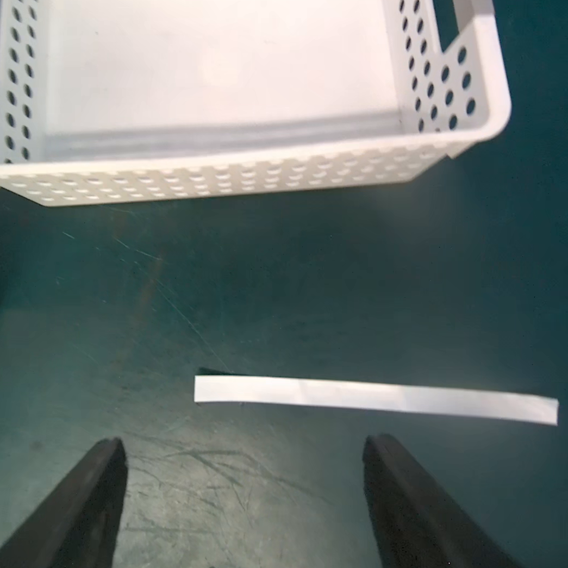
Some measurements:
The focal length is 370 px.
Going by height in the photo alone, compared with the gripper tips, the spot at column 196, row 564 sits lower.
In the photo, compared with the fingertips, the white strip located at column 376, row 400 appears higher.
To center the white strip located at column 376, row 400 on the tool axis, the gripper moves 88 mm right and 99 mm down.
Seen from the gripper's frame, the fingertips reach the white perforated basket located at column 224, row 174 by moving 13 mm left, 34 mm up and 150 mm forward.
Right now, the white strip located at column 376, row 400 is 178 mm from the gripper tips.
